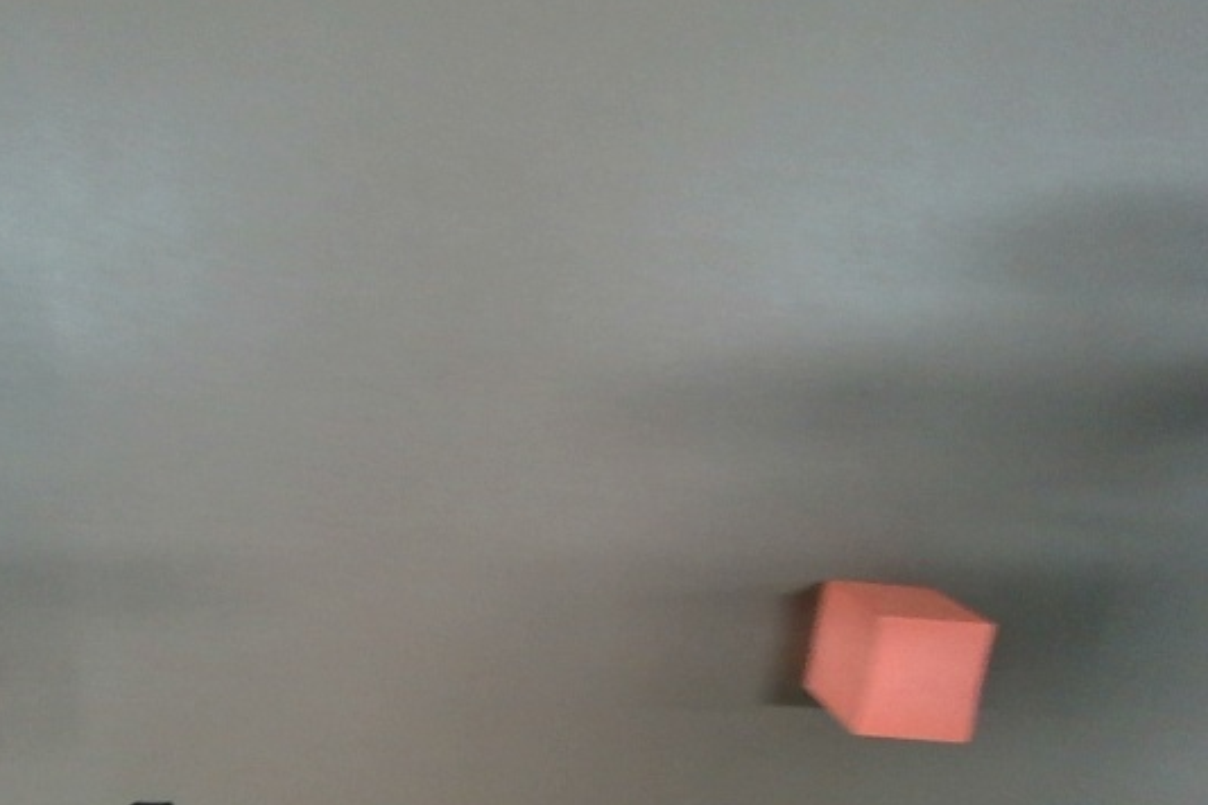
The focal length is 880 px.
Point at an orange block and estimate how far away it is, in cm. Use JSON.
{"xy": [899, 652], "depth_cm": 41.4}
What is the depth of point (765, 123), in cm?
41.1
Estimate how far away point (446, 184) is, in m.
0.412
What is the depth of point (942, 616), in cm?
42.2
